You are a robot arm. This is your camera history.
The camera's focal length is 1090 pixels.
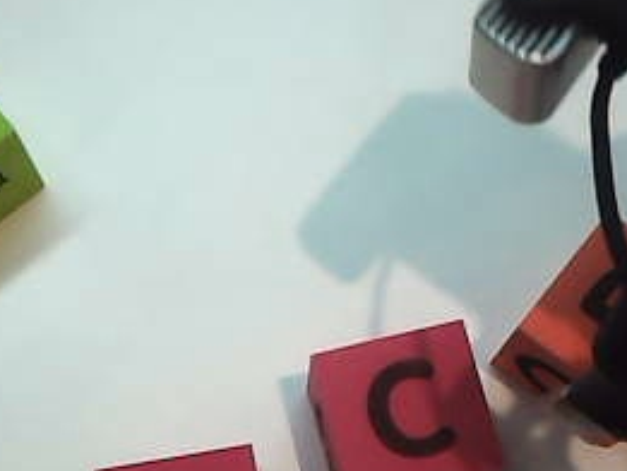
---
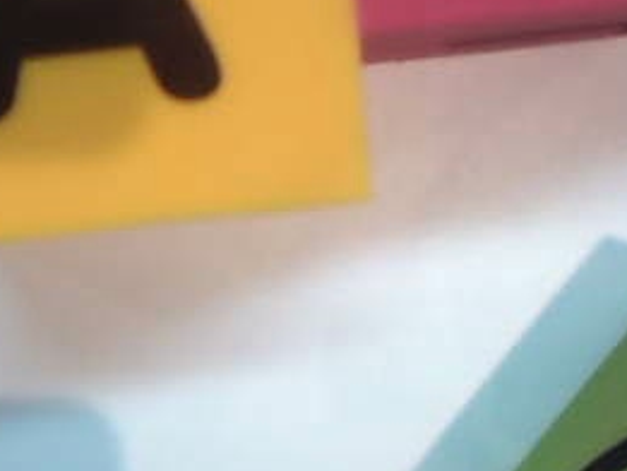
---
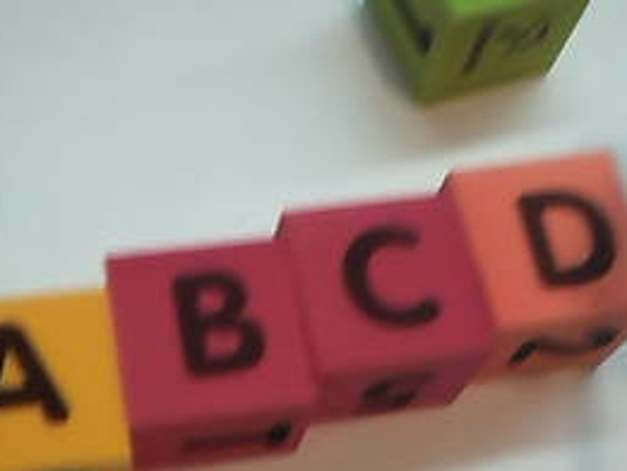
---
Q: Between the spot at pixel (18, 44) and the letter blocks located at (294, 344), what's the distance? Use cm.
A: 16.4 centimetres
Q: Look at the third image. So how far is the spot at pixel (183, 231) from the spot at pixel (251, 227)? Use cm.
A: 2.2 centimetres
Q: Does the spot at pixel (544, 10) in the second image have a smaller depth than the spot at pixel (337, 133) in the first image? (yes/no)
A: Yes
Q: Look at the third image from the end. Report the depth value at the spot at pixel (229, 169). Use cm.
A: 42.3 centimetres
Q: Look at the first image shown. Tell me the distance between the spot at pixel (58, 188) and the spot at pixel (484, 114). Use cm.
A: 16.6 centimetres
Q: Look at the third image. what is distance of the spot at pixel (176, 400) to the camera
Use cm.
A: 27.6 centimetres
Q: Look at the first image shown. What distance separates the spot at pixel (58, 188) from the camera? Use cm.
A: 41.9 centimetres
